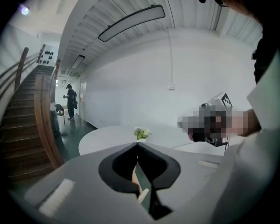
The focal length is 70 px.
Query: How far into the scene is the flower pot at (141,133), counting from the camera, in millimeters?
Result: It's about 451 millimeters away.
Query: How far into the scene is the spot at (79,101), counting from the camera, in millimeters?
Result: It's about 2872 millimeters away.
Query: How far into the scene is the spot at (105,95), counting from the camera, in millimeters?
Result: It's about 1688 millimeters away.
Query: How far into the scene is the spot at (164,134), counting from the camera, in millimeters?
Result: It's about 700 millimeters away.
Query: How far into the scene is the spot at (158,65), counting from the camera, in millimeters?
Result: It's about 1000 millimeters away.
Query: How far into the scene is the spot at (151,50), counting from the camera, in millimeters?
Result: It's about 1015 millimeters away.
